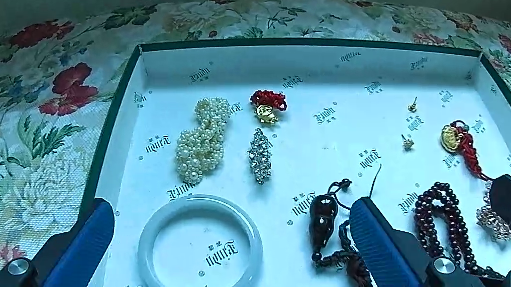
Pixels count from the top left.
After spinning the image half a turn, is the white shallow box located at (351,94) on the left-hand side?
Yes
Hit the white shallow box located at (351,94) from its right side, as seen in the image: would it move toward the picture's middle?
Yes
